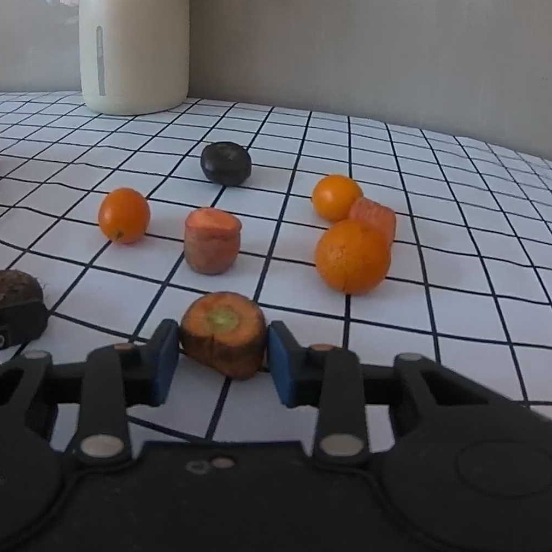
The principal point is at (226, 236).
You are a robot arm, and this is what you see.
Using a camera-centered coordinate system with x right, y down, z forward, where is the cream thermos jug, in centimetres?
(-9.4, -22.4, 38.6)
